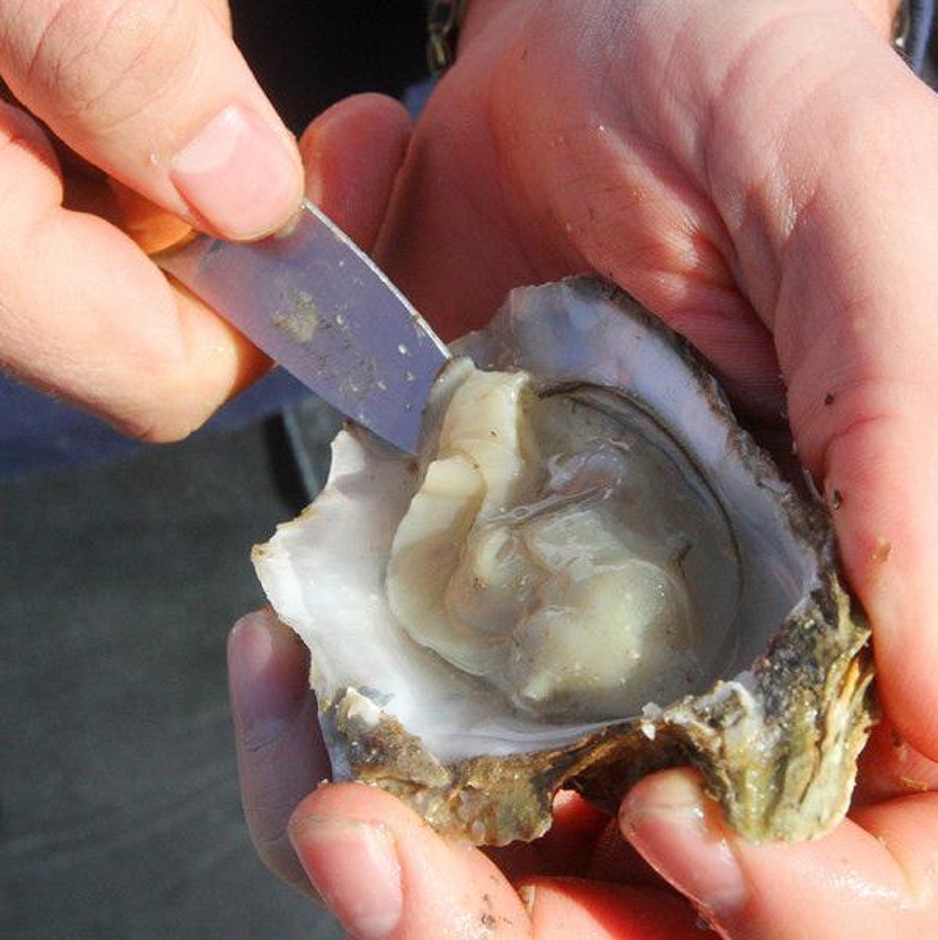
- object width the oyster located at (578,588): 7.4 cm
- width across the shucking knife: 1.9 cm
- the shucking knife distance to camera: 28.0 cm
- camera depth of the oyster located at (578,588): 25.1 cm
